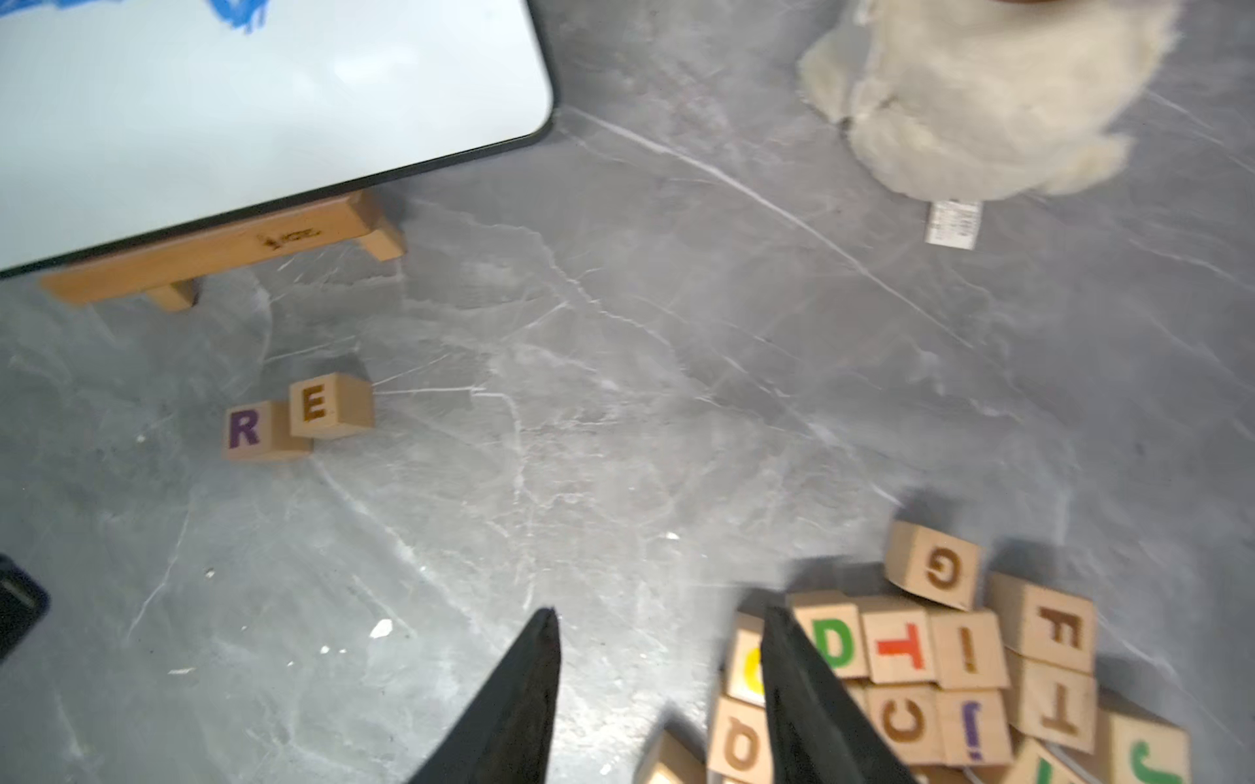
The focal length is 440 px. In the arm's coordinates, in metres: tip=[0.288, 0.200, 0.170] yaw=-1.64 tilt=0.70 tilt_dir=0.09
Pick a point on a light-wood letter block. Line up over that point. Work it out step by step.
Light-wood letter block: pixel (1048, 619)
Spot straight below the gripper: (678, 548)
Offset right in the image ≈ 0.171 m
Offset up in the image ≈ -0.023 m
Image right, in the arm's axes = (cos(yaw), sin(yaw)) = (cos(-1.64), sin(-1.64)) = (-0.069, -0.998)
Image up, in the arm's axes = (-sin(yaw), cos(yaw)) = (0.998, -0.069)
Move = offset right × image right + offset up × image up = 0.171 × (-0.069, -0.998) + (-0.023) × (0.998, -0.069) = (-0.035, -0.169) m
Goal = tip + move = (0.288, 0.200) + (-0.035, -0.169) = (0.253, 0.031) m
Length of the move = √((-0.035)² + (-0.169)²) = 0.173 m
Already lined up (within 0.02 m)? 0.173 ≥ 0.02, so no
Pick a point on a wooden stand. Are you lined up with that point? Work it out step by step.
Wooden stand: pixel (159, 270)
Spot straight below the gripper: (678, 548)
Offset right in the image ≈ -0.297 m
Offset up in the image ≈ 0.142 m
Image right, in the arm's axes = (cos(yaw), sin(yaw)) = (cos(-1.64), sin(-1.64)) = (-0.069, -0.998)
Image up, in the arm's axes = (-sin(yaw), cos(yaw)) = (0.998, -0.069)
Move = offset right × image right + offset up × image up = -0.297 × (-0.069, -0.998) + 0.142 × (0.998, -0.069) = (0.162, 0.287) m
Goal = tip + move = (0.288, 0.200) + (0.162, 0.287) = (0.450, 0.487) m
Length of the move = √(0.162² + 0.287²) = 0.330 m
Lined up (within 0.02 m)? 0.330 ≥ 0.02, so no
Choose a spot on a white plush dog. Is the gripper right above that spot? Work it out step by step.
White plush dog: pixel (978, 93)
Spot straight below the gripper: (678, 548)
Offset right in the image ≈ 0.134 m
Offset up in the image ≈ 0.185 m
Image right, in the arm's axes = (cos(yaw), sin(yaw)) = (cos(-1.64), sin(-1.64)) = (-0.069, -0.998)
Image up, in the arm's axes = (-sin(yaw), cos(yaw)) = (0.998, -0.069)
Move = offset right × image right + offset up × image up = 0.134 × (-0.069, -0.998) + 0.185 × (0.998, -0.069) = (0.175, -0.146) m
Goal = tip + move = (0.288, 0.200) + (0.175, -0.146) = (0.463, 0.054) m
Length of the move = √(0.175² + (-0.146)²) = 0.228 m
Lined up (within 0.02 m)? 0.228 ≥ 0.02, so no
